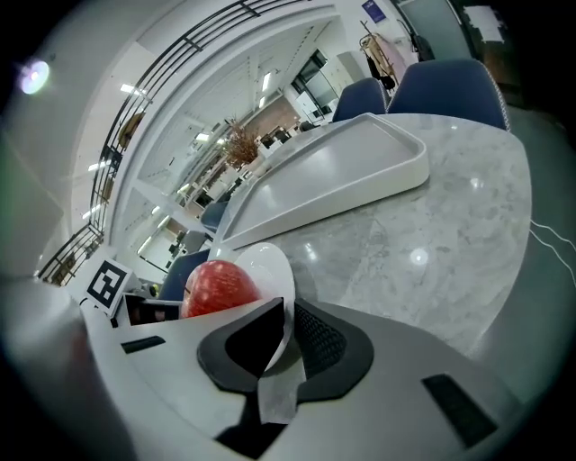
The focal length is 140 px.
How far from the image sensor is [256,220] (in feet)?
0.948

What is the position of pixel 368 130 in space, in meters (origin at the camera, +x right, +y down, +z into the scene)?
(0.153, -0.200, 0.202)

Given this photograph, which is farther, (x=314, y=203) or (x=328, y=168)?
(x=328, y=168)

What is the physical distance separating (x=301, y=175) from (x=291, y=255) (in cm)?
18.0

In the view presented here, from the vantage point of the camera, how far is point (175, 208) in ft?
7.546

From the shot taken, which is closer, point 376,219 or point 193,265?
point 376,219

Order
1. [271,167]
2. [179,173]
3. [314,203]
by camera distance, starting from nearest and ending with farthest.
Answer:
[314,203] < [271,167] < [179,173]

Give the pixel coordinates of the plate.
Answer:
(265, 264)

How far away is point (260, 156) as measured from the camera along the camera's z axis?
567 millimetres

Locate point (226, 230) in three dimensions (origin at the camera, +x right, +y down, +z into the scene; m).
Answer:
(-0.156, -0.007, 0.320)

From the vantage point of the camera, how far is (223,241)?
11.28 inches

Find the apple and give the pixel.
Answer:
(220,287)

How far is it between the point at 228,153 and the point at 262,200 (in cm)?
39.0

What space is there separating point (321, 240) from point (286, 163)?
0.991 ft

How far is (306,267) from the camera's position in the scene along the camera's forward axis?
15.2 centimetres

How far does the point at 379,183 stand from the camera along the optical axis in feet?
0.357

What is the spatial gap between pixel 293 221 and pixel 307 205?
0.034 meters

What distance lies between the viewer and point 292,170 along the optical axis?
1.042 feet

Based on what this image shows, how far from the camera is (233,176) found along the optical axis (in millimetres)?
2370
